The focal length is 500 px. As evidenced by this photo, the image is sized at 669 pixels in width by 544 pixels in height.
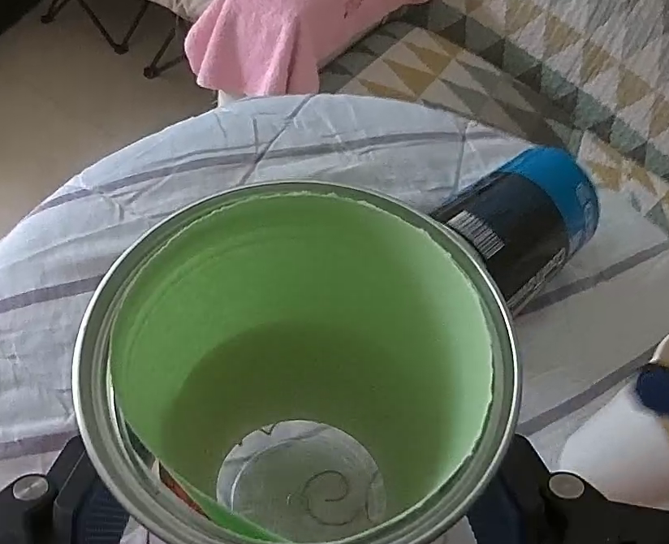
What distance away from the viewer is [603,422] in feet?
0.626

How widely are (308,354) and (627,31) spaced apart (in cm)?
119.0

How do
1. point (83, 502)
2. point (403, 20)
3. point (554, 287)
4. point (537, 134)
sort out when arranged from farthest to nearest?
1. point (403, 20)
2. point (537, 134)
3. point (554, 287)
4. point (83, 502)

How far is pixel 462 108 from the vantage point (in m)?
0.933

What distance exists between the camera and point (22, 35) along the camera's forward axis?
4.440 ft

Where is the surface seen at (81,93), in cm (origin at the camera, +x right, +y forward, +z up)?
(-73.8, 127.0, 52.5)

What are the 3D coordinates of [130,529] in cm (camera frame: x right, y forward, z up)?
(-7.7, 16.4, -10.1)

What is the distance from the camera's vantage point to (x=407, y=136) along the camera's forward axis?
1.028 feet

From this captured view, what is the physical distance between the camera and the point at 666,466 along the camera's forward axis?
146mm

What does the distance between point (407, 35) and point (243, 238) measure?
43.53 inches

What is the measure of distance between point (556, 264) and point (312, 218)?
0.179 m

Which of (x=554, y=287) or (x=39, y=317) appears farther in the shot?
(x=554, y=287)

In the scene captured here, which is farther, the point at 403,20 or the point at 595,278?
the point at 403,20

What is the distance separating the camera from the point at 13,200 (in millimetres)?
1049

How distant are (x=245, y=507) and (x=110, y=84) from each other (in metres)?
1.453

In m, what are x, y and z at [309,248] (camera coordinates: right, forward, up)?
(-0.005, 0.094, 0.005)

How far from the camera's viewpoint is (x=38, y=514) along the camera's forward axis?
0.064 meters

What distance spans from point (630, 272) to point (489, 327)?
0.282 meters

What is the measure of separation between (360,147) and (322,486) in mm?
195

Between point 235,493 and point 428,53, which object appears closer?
point 235,493

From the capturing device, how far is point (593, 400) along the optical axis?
0.802 feet

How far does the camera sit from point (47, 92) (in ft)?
4.089

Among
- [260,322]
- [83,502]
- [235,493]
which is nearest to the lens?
[83,502]
